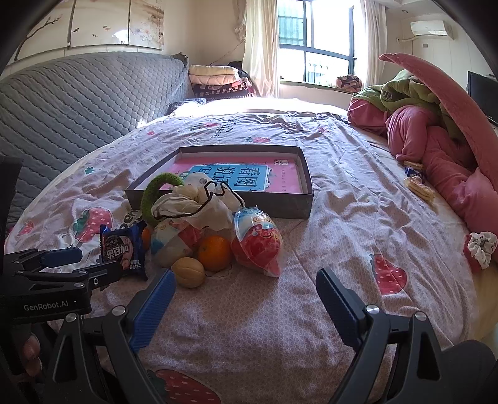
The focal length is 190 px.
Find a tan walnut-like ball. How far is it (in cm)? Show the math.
Position in the image: (188, 272)
Edges: (182, 257), (196, 287)
Span in the image = sqrt((196 - 182)^2 + (287 - 257)^2) = 33 px
True span ≈ 3.3 cm
Depth = focal length * true span / span in the image = 190 * 3.3 / 33 = 19.0 cm
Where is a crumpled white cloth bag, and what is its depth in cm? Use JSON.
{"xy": [187, 199], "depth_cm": 19.1}
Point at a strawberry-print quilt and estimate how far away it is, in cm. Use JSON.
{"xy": [358, 233], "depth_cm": 23.0}
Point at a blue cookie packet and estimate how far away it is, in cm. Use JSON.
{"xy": [123, 249], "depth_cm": 18.5}
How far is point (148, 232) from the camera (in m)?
0.23
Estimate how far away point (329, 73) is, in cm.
256.3
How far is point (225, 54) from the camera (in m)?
2.01
